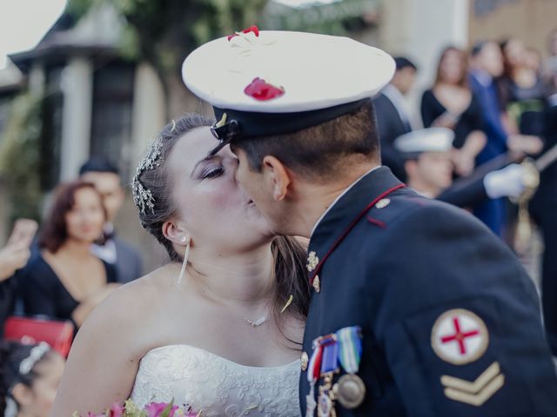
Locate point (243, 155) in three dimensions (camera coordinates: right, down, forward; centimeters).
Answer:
(-9, -13, 213)

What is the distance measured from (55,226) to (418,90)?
25.6 ft

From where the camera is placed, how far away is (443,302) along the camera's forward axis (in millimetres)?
1722

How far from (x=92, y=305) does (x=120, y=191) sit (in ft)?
4.52

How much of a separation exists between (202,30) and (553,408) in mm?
10317

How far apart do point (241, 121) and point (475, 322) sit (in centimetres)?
76

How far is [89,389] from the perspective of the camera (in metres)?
2.67

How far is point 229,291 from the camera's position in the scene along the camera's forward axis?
2900 millimetres

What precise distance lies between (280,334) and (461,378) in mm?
1238

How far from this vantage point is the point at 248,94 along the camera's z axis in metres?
2.03

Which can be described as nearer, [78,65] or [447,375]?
[447,375]

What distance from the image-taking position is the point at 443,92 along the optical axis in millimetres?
8000

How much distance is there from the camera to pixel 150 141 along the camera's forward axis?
309 cm

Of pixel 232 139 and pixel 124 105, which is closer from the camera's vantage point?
pixel 232 139

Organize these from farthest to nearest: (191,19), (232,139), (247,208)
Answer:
(191,19) > (247,208) > (232,139)

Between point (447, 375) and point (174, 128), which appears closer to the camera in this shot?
point (447, 375)

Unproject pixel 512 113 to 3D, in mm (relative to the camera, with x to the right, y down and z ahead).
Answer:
(2804, -1143, 10148)

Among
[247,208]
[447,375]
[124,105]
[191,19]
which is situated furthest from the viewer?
[124,105]

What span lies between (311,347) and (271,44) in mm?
762

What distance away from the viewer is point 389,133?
664 cm

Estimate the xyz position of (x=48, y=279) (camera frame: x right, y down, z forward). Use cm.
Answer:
(-140, 43, 516)

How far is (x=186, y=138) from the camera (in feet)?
9.66

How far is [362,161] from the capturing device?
2021 millimetres
